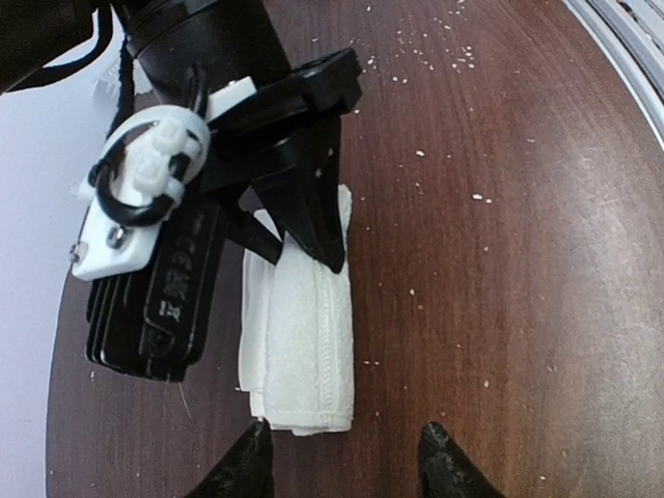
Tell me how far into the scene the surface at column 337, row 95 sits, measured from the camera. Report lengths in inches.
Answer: 4.2
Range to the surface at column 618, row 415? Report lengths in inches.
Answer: 4.5
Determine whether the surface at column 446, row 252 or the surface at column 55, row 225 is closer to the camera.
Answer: surface at column 446, row 252
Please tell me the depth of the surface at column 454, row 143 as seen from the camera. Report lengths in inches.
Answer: 8.1
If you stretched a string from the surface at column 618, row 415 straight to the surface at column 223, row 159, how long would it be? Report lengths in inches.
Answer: 7.9
